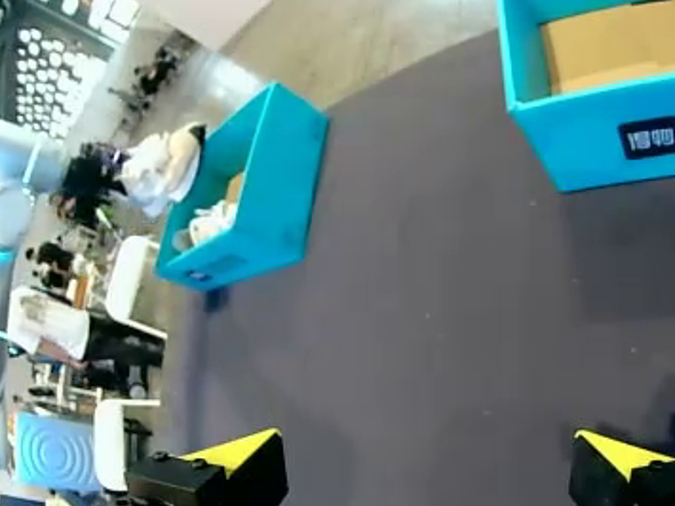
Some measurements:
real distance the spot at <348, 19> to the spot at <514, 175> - 307 cm
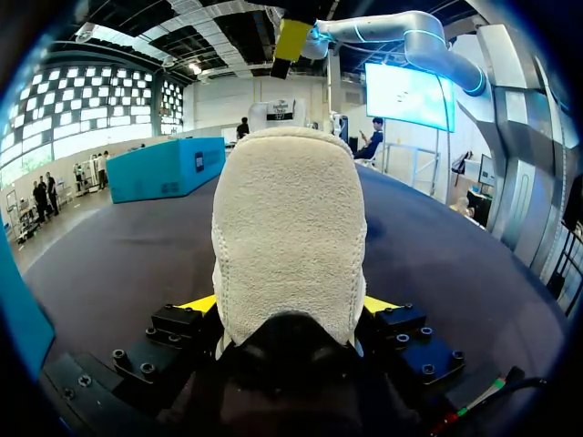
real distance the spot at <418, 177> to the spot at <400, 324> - 373 cm
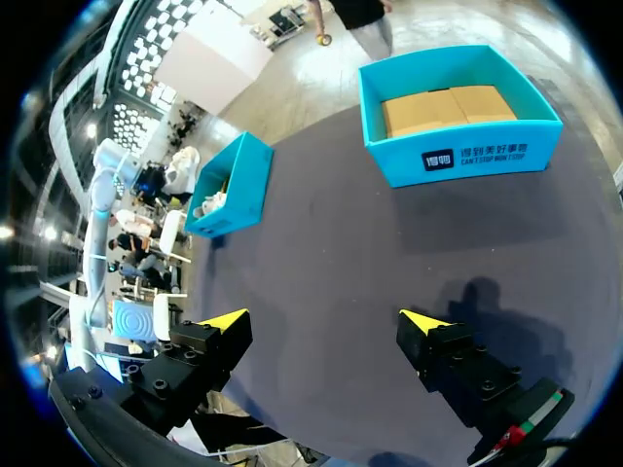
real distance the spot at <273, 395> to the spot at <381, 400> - 30 cm
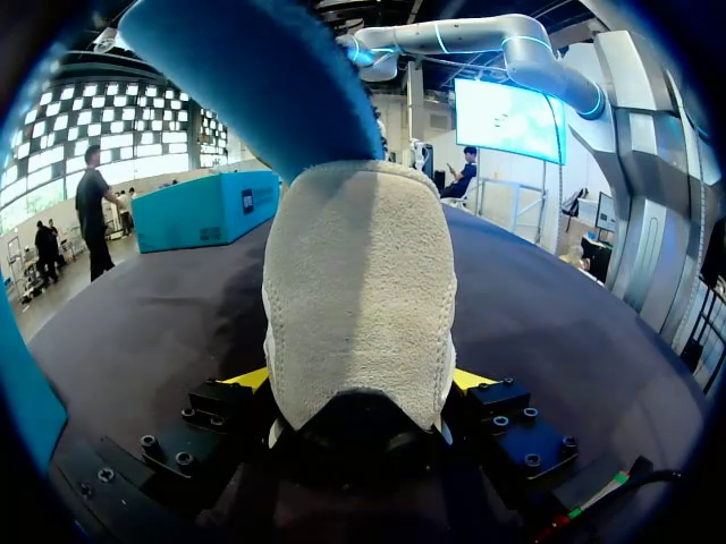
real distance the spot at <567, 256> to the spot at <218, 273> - 269 cm
